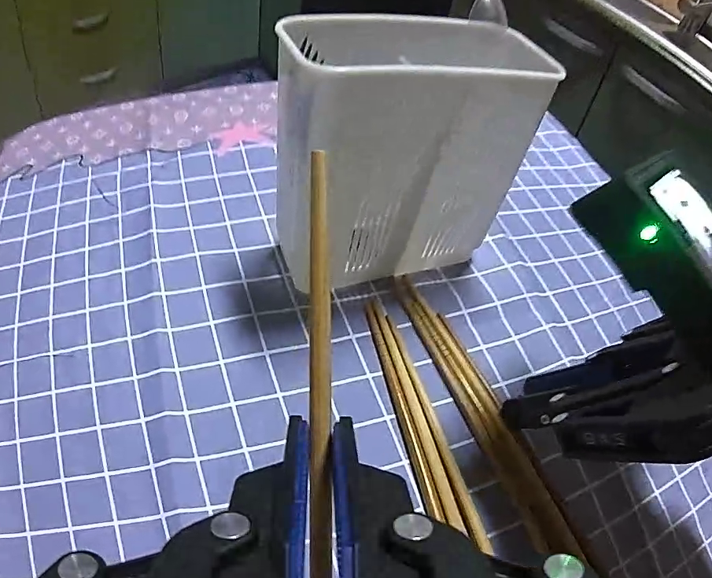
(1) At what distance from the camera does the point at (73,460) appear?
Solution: About 21.9 cm
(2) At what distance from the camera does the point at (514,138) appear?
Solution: About 25.2 cm
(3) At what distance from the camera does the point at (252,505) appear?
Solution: About 8.6 cm
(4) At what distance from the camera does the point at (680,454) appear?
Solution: About 14.3 cm
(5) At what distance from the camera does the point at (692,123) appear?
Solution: About 65.0 cm
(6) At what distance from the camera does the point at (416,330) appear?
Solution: About 30.6 cm
